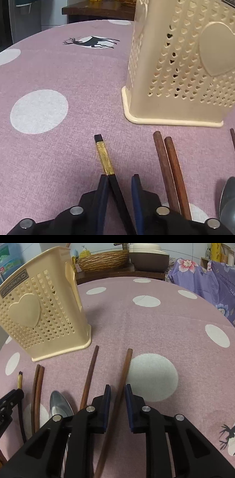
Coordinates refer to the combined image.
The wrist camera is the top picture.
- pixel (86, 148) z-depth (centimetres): 14.8
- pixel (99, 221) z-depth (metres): 0.066
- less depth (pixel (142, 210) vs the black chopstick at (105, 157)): pixel (142, 210)
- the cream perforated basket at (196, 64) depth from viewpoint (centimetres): 12.3
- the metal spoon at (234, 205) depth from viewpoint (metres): 0.103
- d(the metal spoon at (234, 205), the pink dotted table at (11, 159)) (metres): 0.206
